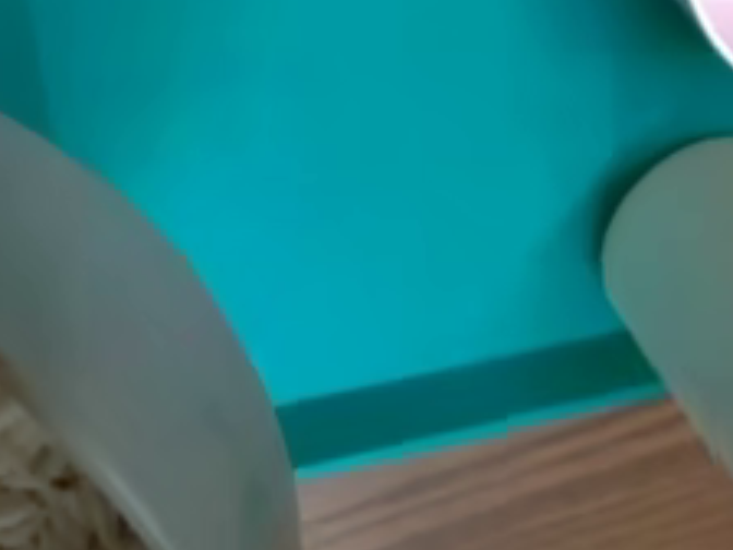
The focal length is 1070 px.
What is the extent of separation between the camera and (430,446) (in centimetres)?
28.2

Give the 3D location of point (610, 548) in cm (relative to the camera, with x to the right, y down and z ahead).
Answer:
(8.0, 9.0, 35.1)

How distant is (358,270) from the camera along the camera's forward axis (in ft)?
0.874

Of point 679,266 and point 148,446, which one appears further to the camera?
point 679,266

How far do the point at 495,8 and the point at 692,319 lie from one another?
0.082 metres

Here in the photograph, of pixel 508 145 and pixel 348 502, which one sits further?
pixel 348 502

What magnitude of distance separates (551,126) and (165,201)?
0.314 ft

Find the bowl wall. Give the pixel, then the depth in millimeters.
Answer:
[135,361], 84 millimeters

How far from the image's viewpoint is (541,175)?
27.1 cm

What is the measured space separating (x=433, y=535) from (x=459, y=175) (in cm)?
12.0

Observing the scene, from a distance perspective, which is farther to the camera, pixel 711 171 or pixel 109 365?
pixel 711 171

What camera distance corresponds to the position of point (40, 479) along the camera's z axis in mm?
116

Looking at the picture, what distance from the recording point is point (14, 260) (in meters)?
0.079

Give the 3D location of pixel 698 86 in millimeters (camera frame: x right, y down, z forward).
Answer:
(82, -47, 273)

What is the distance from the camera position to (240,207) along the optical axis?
0.248 metres

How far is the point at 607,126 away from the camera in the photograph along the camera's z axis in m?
0.270

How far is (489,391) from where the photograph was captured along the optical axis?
0.290 m

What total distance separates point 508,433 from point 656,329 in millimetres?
72
